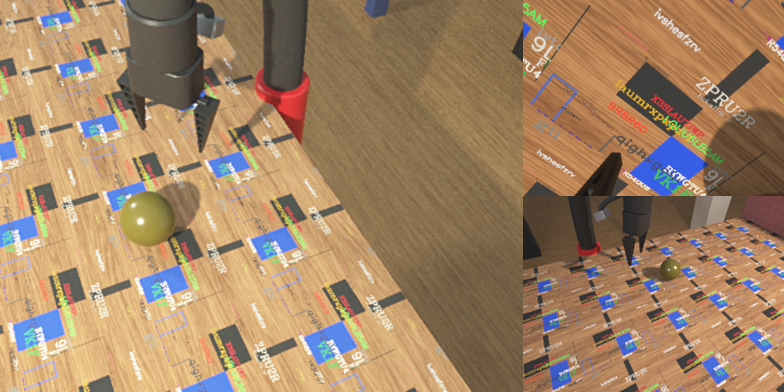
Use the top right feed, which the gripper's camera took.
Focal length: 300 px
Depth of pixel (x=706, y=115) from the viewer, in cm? 20.2 cm
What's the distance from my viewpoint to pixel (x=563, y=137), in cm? 24.2 cm
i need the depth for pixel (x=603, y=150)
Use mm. 240 mm
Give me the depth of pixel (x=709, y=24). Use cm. 16.9 cm
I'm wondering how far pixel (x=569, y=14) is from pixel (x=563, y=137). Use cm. 9.6 cm
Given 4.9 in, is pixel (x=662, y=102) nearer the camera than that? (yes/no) No
